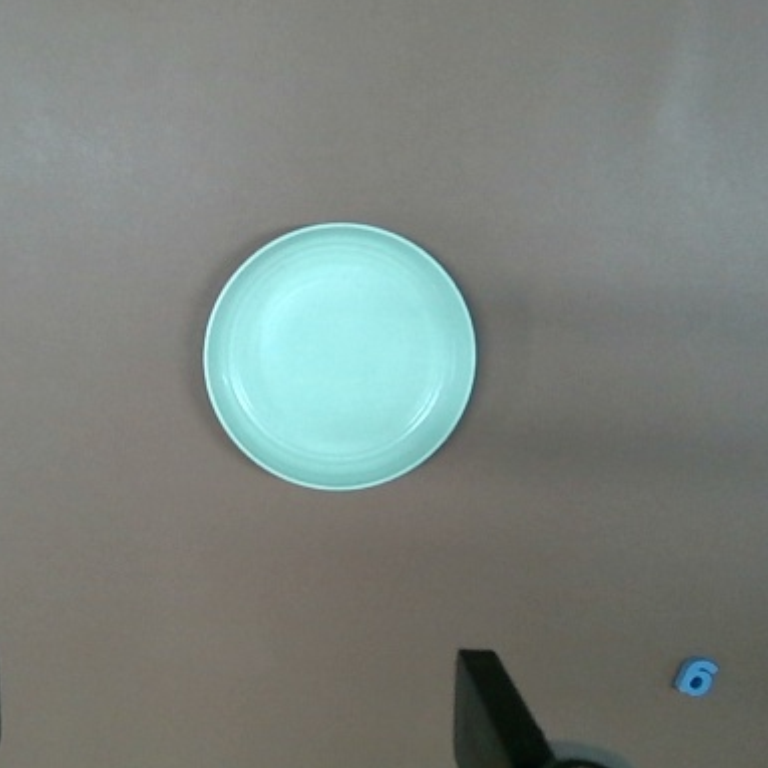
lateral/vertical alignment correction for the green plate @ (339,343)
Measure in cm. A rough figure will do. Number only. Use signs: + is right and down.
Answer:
[6, -6]
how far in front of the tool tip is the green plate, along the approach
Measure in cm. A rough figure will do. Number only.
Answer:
43
